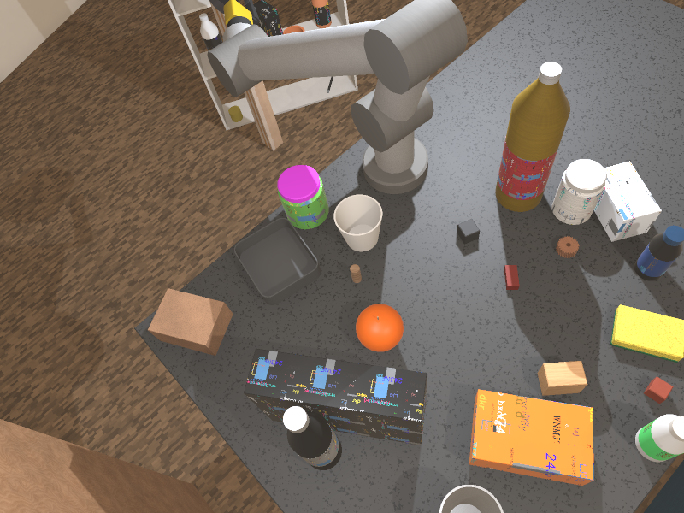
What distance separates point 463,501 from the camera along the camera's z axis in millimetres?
809

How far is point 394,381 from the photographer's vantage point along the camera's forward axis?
29.58 inches

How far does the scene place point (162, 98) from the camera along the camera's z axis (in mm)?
2617

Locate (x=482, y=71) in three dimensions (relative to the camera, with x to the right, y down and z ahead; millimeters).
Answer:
(316, -415, 1239)

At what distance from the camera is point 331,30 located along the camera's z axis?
89.1 centimetres

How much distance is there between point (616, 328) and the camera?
0.898 meters

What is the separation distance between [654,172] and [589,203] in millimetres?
206

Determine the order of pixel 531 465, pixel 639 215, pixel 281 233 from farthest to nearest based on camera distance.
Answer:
1. pixel 281 233
2. pixel 639 215
3. pixel 531 465

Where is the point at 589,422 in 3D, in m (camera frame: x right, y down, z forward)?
(0.358, 0.240, 0.797)

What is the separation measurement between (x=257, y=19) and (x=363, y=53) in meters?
0.524

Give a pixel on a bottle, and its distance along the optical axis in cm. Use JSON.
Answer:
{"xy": [312, 438], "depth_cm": 73.0}

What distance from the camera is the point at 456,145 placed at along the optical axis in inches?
45.19

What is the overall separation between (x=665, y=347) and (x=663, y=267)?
0.133m

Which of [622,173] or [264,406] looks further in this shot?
[622,173]

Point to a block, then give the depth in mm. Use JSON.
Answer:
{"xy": [658, 390], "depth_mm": 842}

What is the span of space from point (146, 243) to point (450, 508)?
1.760 m

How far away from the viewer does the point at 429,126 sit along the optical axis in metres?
1.182

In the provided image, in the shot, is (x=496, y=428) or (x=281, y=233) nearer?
(x=496, y=428)

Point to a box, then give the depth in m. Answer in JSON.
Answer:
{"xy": [626, 203], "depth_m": 0.951}

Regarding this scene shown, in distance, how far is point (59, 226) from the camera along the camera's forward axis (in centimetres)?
232.3
